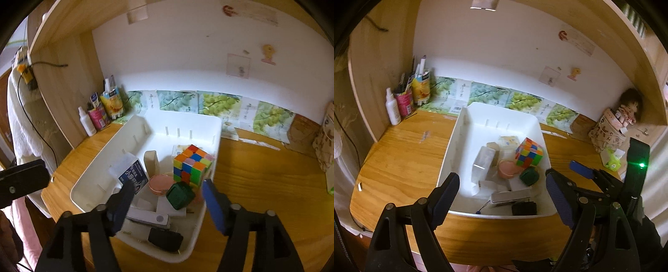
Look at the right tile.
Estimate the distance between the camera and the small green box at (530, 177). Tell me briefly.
Roughly 28.8 cm from the viewpoint.
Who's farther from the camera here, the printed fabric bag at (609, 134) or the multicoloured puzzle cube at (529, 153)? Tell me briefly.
The printed fabric bag is more distant.
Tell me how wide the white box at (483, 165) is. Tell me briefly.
Around 3.3 cm across.
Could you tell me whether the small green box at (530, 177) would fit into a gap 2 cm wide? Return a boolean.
false
